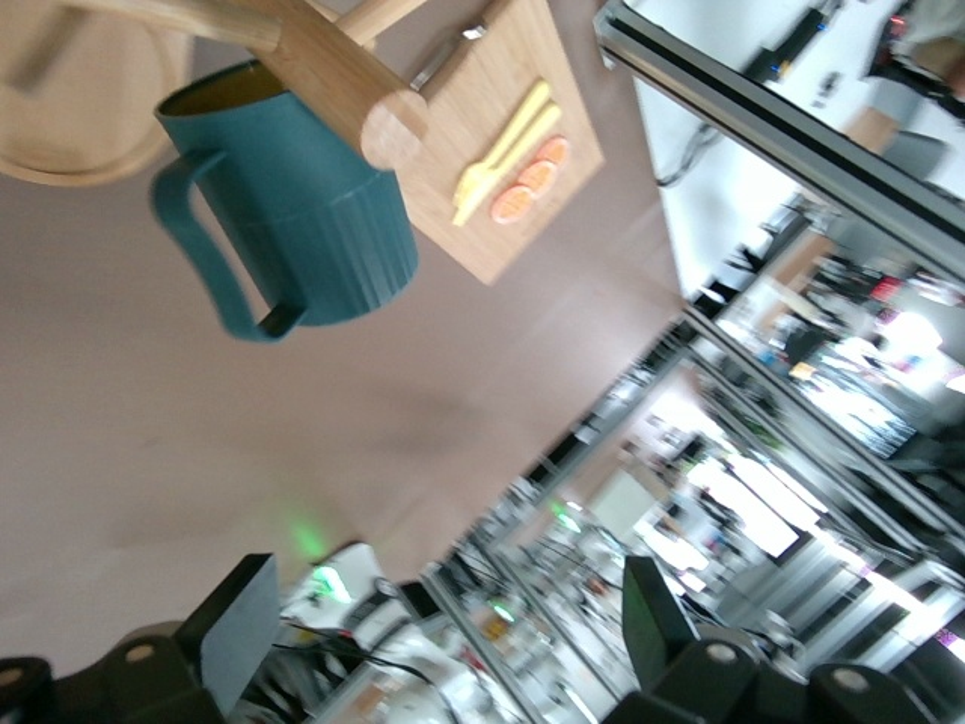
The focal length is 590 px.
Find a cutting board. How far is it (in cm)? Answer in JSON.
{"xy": [493, 68], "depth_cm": 55.6}
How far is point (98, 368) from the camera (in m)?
0.511
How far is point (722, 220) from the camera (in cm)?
143.6
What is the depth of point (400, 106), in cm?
16.3
